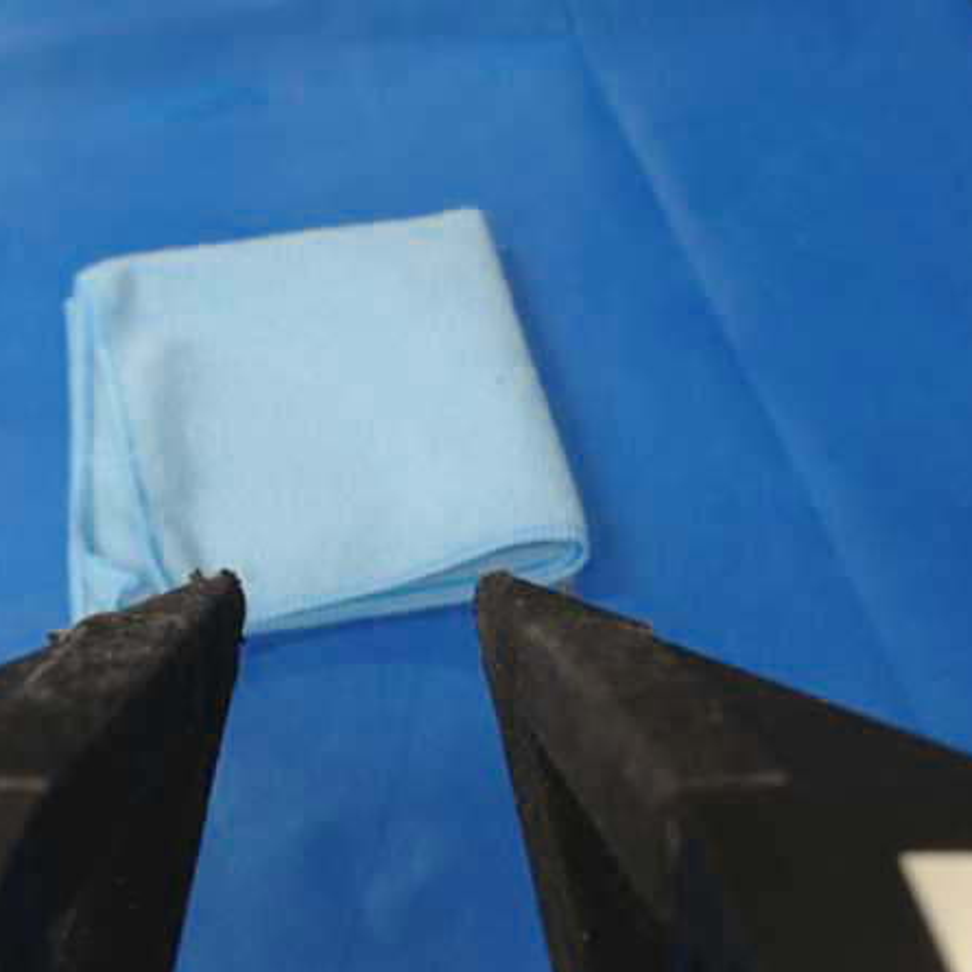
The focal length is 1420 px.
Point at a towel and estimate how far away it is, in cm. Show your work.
Pixel: (313, 416)
Edges: (74, 460), (543, 396)
Apparent size = √((543 - 74)² + (460 - 396)²) = 473 px
True size ≈ 14.7 cm
Distance from the camera = focal length × true size / apparent size = 1420 × 14.7 / 473 = 44.1 cm
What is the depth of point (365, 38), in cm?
58.3
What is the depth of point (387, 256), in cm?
47.9
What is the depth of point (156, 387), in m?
0.449
